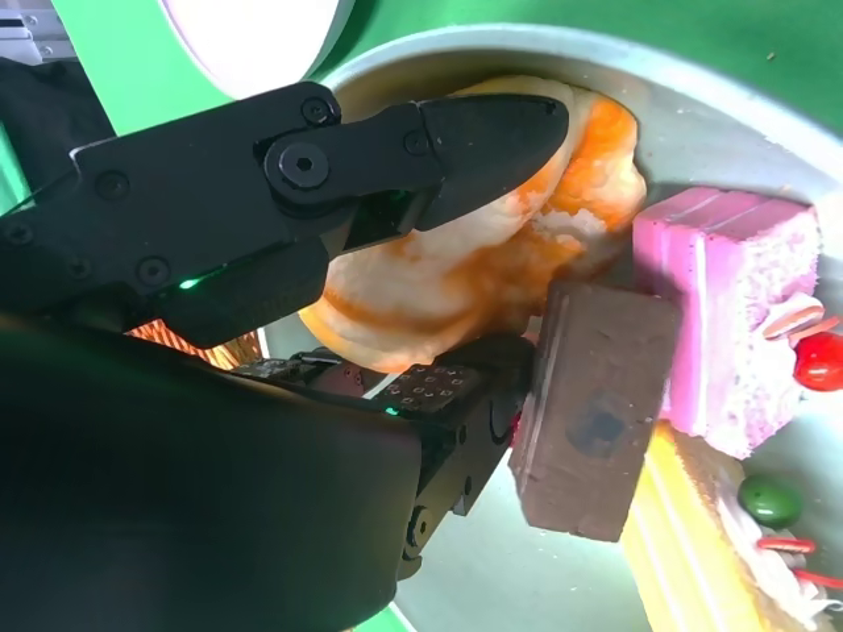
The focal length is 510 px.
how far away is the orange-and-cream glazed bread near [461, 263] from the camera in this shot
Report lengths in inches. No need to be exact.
6 in.
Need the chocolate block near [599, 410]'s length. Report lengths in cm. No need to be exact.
6 cm.
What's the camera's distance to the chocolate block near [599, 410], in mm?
133 mm.
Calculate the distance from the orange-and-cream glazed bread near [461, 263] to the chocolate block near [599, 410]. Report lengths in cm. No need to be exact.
6 cm.
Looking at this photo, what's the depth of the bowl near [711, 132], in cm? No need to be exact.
12 cm.
